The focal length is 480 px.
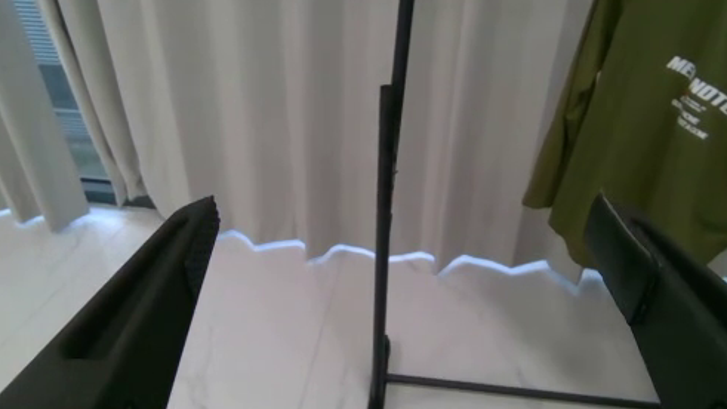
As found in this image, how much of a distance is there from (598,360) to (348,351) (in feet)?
2.158

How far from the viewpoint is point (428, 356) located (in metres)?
1.243

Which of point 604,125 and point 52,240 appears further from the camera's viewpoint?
point 52,240

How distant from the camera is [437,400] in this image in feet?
3.688

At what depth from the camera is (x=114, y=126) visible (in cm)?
157.7

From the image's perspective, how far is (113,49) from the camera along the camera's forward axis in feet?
4.633

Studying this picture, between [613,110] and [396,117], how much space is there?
36.4cm

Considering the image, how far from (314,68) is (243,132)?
0.985 feet

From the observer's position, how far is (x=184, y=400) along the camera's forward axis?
1.103m

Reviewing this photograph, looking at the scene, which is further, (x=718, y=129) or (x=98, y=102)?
(x=98, y=102)

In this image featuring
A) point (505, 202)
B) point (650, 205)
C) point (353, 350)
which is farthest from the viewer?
point (505, 202)

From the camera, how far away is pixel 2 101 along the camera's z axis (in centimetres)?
142.8

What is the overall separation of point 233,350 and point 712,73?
114.7 centimetres

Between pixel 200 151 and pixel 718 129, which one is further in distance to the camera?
pixel 200 151

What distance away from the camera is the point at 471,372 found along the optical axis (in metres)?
1.199

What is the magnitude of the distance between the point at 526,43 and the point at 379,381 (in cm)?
90.8

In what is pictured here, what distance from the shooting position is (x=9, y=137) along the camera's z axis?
1.511 metres

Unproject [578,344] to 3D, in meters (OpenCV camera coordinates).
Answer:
(0.583, 0.381, 1.286)

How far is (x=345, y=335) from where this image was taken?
129.3 cm

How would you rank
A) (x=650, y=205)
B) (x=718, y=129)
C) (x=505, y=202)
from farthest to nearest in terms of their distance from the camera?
(x=505, y=202), (x=650, y=205), (x=718, y=129)

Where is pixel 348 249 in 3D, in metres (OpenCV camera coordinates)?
(-0.049, 0.153, 1.610)

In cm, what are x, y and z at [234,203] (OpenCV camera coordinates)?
(-43.3, -0.1, 162.4)

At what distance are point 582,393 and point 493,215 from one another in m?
0.570
